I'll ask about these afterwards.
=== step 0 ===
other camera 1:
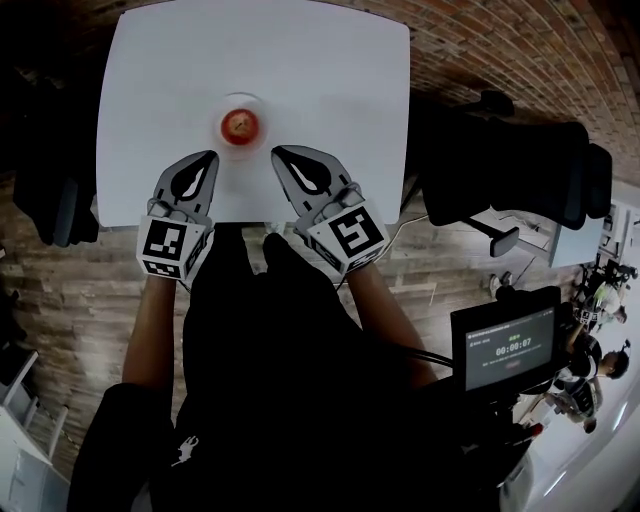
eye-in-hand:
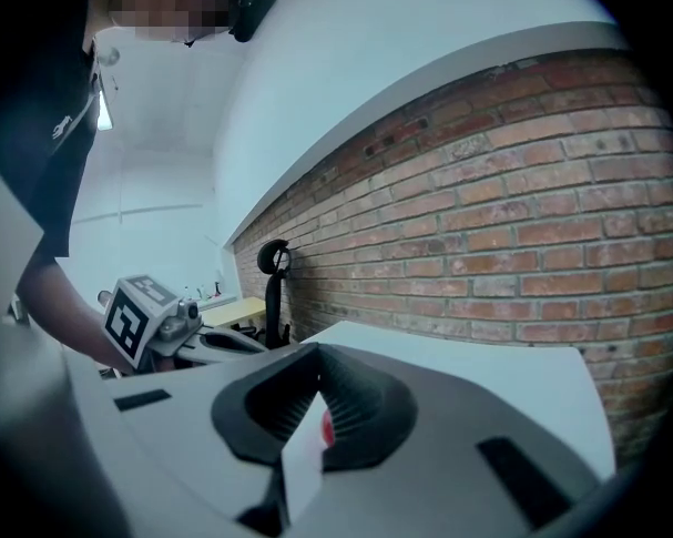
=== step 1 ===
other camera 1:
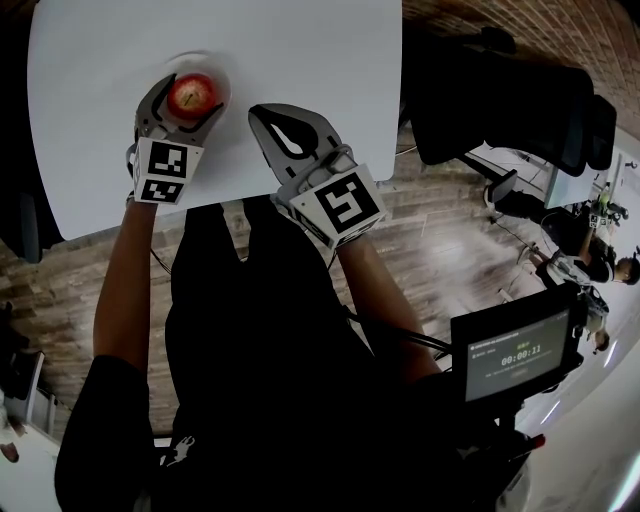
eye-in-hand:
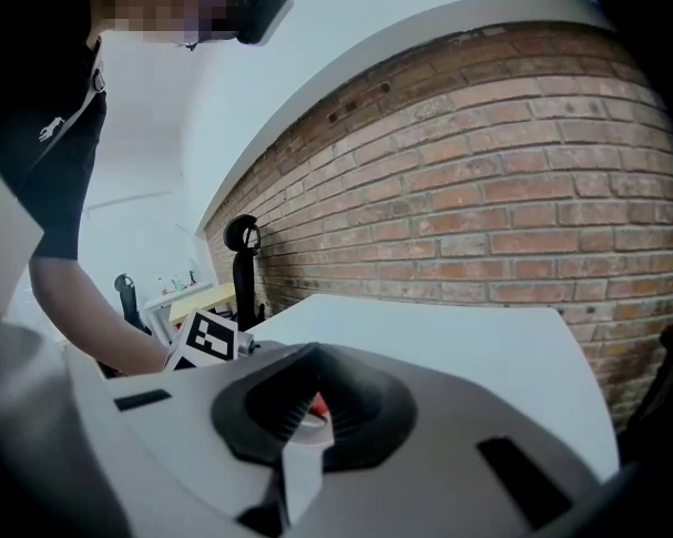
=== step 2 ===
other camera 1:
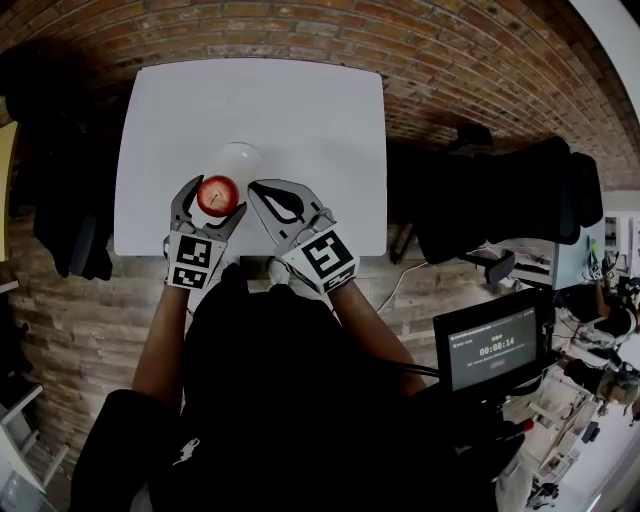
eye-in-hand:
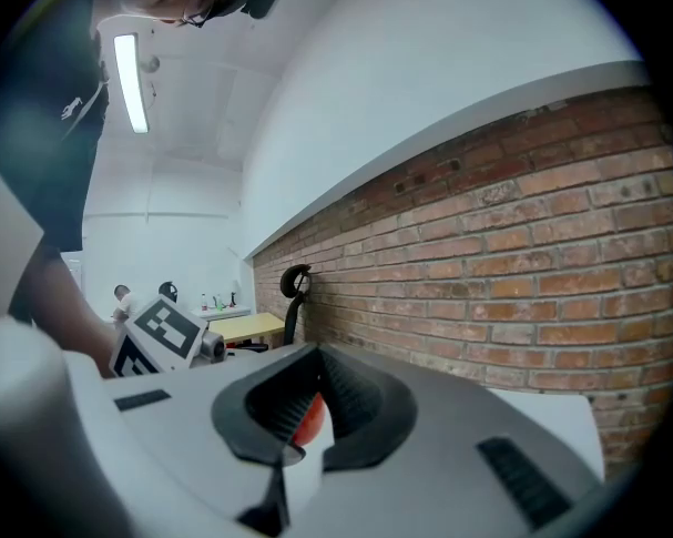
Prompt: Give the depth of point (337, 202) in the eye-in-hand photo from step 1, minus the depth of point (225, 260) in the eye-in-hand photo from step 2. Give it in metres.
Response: -1.484 meters

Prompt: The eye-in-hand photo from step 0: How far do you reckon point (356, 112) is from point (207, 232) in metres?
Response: ~2.323 meters

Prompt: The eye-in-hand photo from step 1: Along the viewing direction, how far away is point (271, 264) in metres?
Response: ~0.873 meters

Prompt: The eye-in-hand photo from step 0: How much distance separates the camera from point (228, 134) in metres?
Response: ~1.174 meters

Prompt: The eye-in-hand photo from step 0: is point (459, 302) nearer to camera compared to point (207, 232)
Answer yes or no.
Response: yes

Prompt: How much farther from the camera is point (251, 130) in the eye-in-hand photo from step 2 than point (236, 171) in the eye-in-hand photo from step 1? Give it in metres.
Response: 0.952 meters

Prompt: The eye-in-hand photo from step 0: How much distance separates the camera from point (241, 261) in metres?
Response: ~1.752 meters

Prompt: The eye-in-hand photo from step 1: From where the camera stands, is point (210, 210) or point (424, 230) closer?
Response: point (424, 230)

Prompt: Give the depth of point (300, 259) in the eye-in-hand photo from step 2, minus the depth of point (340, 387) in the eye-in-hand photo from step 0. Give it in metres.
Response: 0.967 meters

